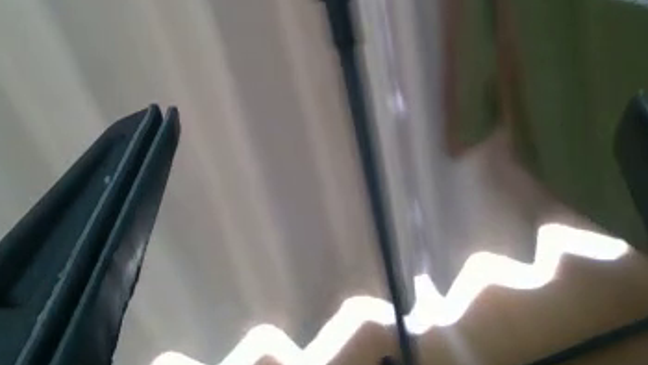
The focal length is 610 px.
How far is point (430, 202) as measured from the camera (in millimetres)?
1013

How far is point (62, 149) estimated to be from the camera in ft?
2.77

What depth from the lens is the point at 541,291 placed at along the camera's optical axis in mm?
1160

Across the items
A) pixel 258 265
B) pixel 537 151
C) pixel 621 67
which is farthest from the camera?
pixel 258 265

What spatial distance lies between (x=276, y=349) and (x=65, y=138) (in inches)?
23.36

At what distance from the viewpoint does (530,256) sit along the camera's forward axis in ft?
3.83

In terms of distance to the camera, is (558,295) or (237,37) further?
(558,295)

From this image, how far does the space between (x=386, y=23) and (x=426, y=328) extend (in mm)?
623

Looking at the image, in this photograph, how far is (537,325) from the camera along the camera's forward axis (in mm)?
1115

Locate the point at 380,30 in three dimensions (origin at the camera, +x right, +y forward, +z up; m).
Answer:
(0.079, 0.809, 0.208)

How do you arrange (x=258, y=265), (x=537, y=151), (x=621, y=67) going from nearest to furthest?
1. (x=621, y=67)
2. (x=537, y=151)
3. (x=258, y=265)

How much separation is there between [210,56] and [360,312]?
2.024ft

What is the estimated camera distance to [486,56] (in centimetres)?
81.5

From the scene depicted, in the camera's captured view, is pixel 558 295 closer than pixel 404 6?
No

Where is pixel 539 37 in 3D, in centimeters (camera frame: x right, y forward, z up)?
(24.9, 67.1, 16.7)

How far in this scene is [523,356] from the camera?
3.577ft

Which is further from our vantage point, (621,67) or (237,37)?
(237,37)

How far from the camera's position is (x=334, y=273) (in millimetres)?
1134

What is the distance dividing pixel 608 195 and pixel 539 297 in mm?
482

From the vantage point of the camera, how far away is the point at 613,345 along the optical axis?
1075 mm

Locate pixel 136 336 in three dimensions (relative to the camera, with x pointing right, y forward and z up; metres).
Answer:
(-0.338, 1.126, -0.277)

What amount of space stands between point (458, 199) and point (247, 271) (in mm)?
391

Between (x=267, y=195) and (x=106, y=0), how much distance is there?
0.39 metres
